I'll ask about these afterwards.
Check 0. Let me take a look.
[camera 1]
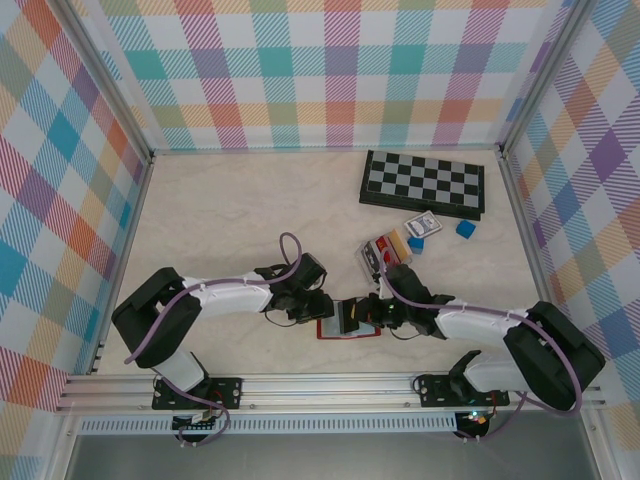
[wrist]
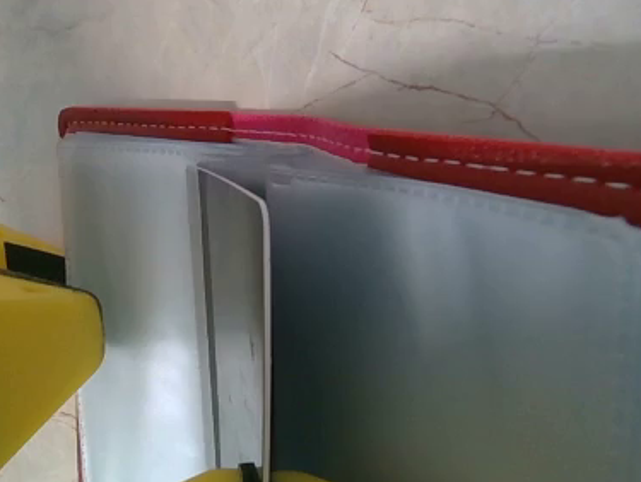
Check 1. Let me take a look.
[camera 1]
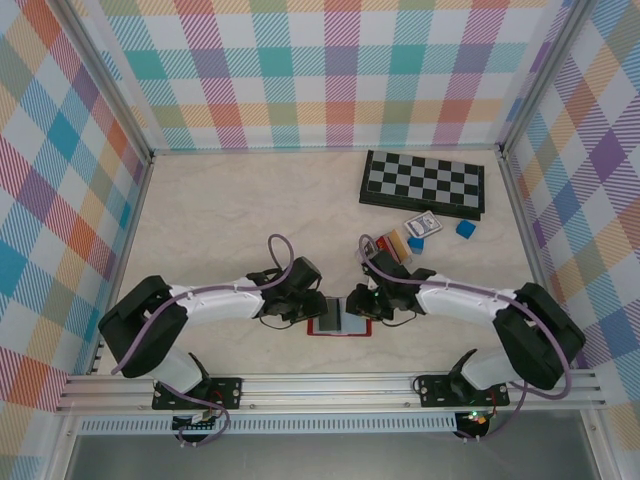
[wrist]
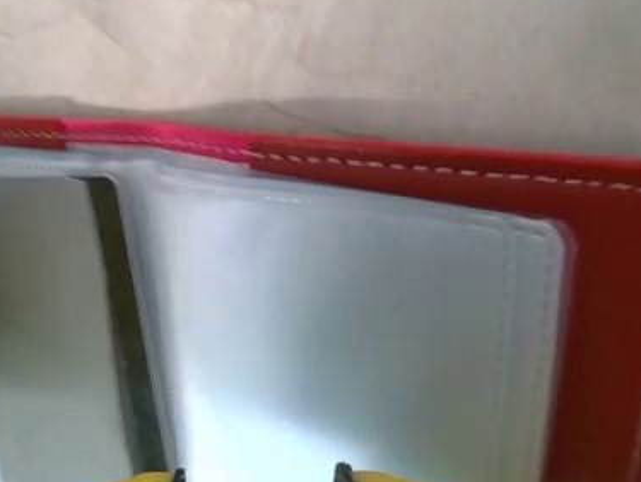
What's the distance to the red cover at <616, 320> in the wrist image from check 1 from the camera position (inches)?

~3.5 inches.

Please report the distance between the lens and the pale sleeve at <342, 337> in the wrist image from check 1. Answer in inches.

~4.0 inches.

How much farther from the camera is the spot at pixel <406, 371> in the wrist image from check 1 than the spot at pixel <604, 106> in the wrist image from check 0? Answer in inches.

0.8 inches.

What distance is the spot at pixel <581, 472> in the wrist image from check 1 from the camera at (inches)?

~3.8 inches.

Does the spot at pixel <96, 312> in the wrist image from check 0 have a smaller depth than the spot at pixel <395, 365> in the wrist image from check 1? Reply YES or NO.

NO.

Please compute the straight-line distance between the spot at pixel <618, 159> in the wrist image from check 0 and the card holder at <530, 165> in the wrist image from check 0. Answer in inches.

~0.4 inches.

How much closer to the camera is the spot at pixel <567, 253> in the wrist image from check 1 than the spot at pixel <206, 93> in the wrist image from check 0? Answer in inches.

1.4 inches.

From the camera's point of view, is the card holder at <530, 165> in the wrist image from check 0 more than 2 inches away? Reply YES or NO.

YES.

